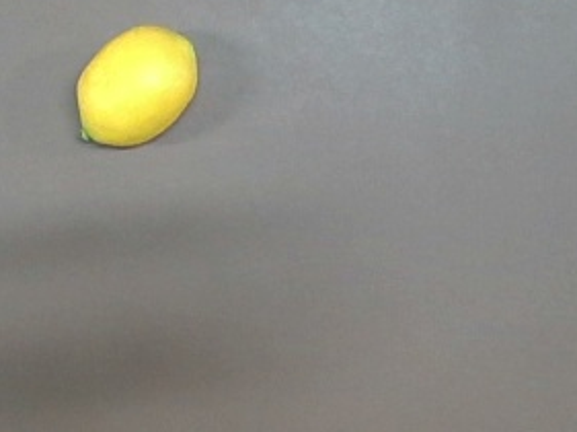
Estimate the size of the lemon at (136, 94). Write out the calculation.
Physical size ≈ 7.1 cm
Edge pixels: (136, 27), (136, 145)
Apparent size = 145 − 27 = 118 px
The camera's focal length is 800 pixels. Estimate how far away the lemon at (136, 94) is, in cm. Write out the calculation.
Distance from the camera = focal length × physical size ÷ apparent size = 800 × 7.1 ÷ 118 = 48.1 cm
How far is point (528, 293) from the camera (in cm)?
55.7
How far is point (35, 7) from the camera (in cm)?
53.0
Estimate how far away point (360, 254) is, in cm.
55.4
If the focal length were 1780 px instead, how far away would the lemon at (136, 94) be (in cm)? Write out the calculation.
Distance from the camera = focal length × physical size ÷ apparent size = 1780 × 7.1 ÷ 118 = 107.1 cm
